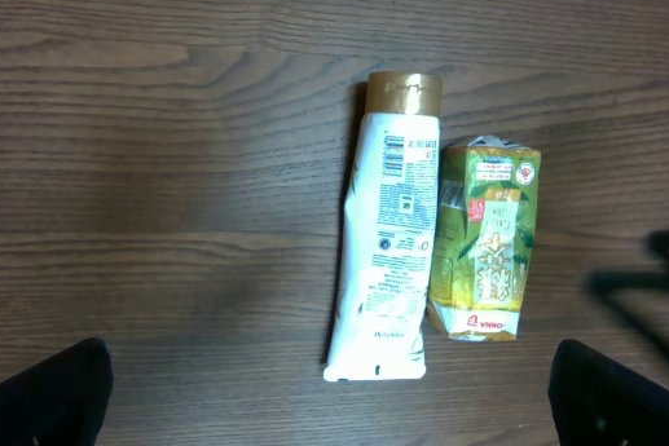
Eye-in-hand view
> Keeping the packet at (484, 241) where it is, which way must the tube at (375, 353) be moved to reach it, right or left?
Right
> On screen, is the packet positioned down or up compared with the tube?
Up
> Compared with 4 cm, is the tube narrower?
No
